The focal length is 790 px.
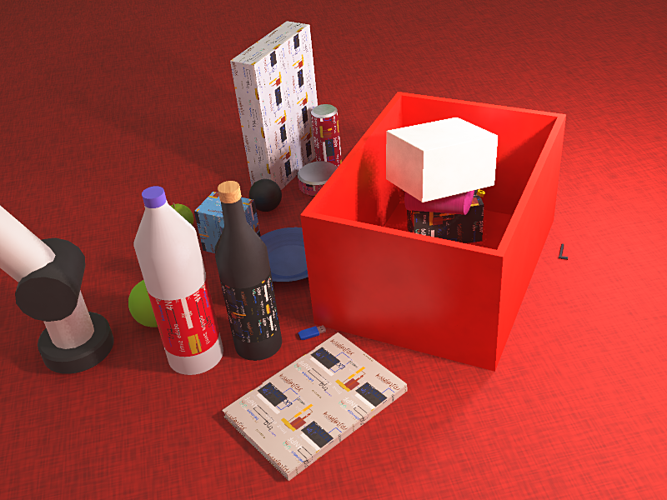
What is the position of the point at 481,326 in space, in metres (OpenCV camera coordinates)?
(0.212, 0.109, 1.132)

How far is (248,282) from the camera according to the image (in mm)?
1134

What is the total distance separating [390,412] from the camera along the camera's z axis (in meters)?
1.131

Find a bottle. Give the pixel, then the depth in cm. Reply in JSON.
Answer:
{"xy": [177, 286], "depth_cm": 110.9}

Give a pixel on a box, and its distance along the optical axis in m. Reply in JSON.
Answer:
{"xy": [277, 102], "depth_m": 1.505}

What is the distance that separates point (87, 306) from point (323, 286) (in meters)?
0.437

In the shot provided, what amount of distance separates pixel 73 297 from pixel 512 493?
0.673 m

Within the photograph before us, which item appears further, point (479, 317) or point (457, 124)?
point (457, 124)

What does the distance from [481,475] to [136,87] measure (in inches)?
55.64

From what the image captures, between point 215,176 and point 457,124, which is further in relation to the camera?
point 215,176

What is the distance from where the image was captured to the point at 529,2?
89.10 inches

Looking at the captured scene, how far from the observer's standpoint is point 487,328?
3.706ft

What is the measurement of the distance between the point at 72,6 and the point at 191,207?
130.5 cm

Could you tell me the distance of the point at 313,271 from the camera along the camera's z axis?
3.971 feet

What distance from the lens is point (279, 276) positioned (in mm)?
1378

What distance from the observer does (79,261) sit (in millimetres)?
1204

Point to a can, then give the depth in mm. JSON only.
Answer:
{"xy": [326, 134], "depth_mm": 1582}

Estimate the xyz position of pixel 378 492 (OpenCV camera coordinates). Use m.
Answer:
(0.058, 0.317, 1.027)

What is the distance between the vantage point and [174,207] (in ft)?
4.864

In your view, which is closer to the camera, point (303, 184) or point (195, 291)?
point (195, 291)
